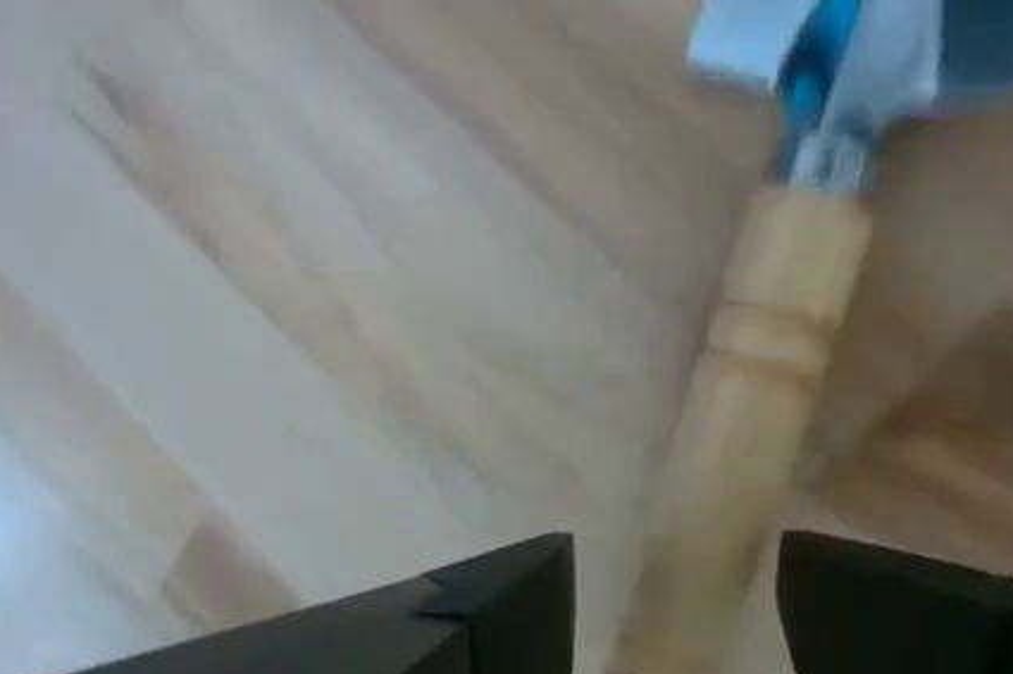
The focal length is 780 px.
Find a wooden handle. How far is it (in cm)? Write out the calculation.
Location: (799, 258)
Endpoints: (664, 485), (773, 521)
Size in pixels = sqrt((773 - 664)^2 + (521 - 485)^2) = 115 px
Physical size ≈ 1.7 cm
Distance from the camera = focal length * physical size / size in pixels = 780 * 1.7 / 115 = 11.5 cm
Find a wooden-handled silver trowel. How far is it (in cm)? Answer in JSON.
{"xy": [868, 63], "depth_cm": 10.1}
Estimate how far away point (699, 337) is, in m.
0.124
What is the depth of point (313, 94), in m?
0.141
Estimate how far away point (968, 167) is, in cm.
10.7
